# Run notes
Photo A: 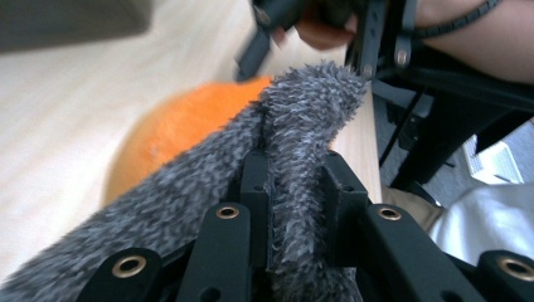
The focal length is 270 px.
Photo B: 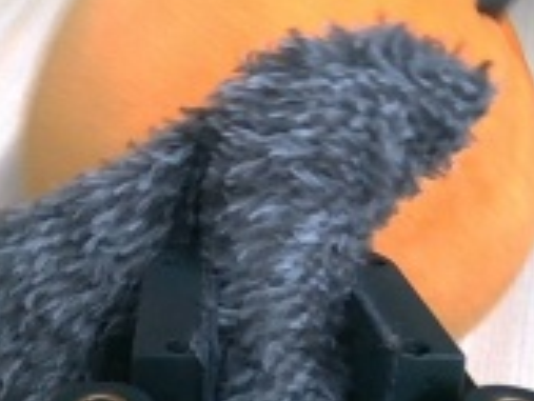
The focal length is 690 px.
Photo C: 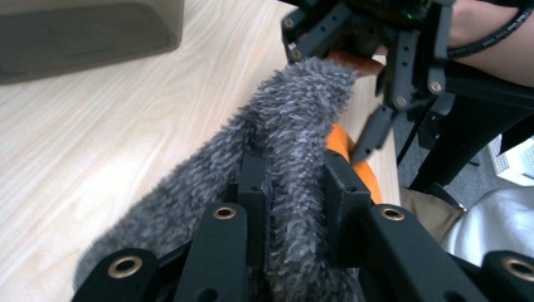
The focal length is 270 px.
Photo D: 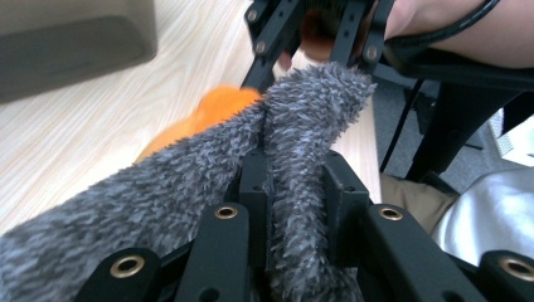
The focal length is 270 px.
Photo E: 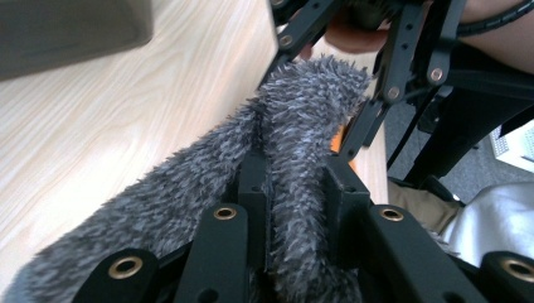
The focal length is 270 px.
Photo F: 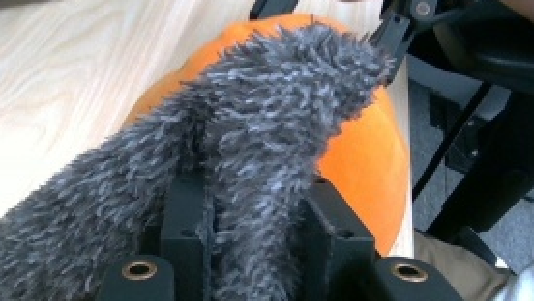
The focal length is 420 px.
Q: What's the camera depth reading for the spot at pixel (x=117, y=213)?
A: 3.7 inches.
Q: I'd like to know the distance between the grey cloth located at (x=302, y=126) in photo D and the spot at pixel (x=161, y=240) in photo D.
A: 2.3 inches.
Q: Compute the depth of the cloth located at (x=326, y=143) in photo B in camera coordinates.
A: 3.8 inches.
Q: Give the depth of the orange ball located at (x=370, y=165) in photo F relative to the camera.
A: 5.6 inches.
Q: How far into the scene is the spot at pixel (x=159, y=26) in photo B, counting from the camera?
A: 5.6 inches.
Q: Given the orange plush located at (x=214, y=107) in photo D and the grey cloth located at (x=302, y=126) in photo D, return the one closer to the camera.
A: The grey cloth.
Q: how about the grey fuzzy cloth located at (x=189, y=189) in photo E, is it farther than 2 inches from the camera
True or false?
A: True.
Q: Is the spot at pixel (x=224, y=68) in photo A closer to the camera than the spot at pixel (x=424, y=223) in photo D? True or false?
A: True.
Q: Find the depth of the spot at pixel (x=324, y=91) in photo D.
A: 4.3 inches.
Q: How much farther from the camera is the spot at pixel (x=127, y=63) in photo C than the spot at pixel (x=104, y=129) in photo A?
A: 3.2 inches.
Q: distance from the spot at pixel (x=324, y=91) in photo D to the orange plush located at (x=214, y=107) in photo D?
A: 1.9 inches.
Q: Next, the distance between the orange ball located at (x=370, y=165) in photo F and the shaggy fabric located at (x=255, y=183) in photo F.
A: 2.5 inches.
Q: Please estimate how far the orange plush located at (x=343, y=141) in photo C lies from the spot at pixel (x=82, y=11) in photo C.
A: 9.6 inches.
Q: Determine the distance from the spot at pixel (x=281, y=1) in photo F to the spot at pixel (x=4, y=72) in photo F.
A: 7.1 inches.
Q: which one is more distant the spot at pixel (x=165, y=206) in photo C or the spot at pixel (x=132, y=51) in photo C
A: The spot at pixel (x=132, y=51) in photo C.
